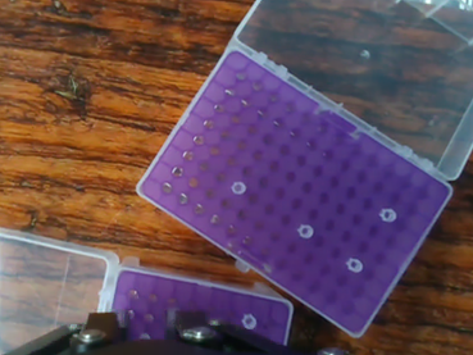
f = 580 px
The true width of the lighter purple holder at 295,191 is 8.0 centimetres.
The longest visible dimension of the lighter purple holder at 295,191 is 12.1 centimetres.
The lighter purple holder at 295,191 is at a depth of 26.5 centimetres.
